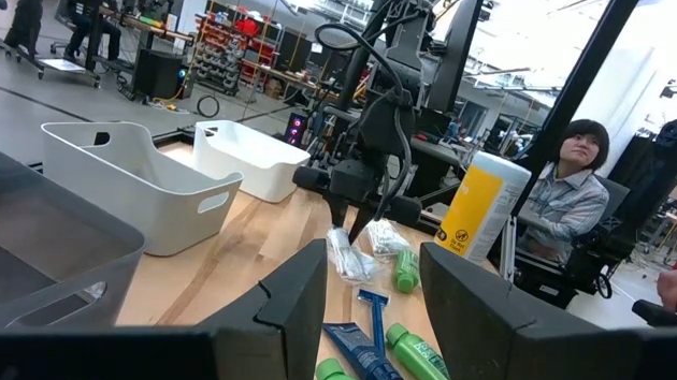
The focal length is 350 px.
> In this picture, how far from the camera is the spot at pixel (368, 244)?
24.5 in
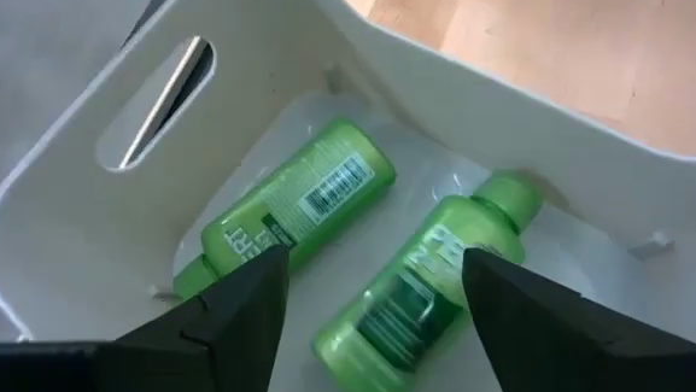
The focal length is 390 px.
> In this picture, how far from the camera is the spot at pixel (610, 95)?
7.0 in
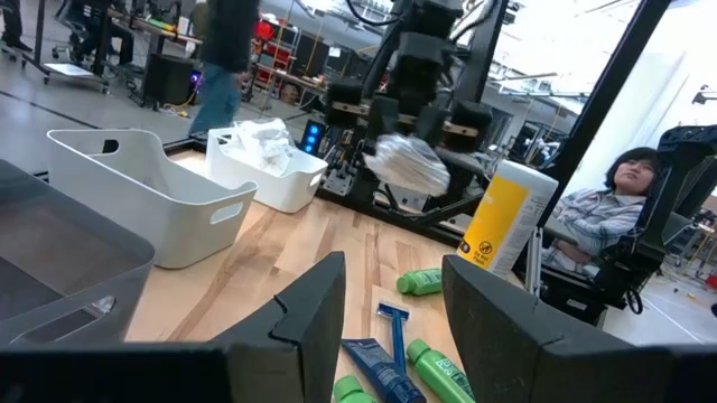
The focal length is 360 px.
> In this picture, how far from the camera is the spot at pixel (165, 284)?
14.6 in
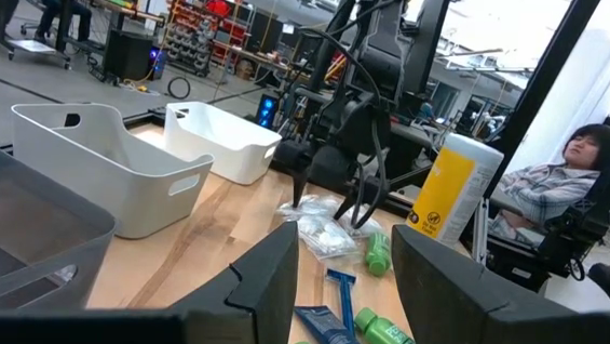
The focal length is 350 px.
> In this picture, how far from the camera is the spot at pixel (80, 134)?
19.1 in
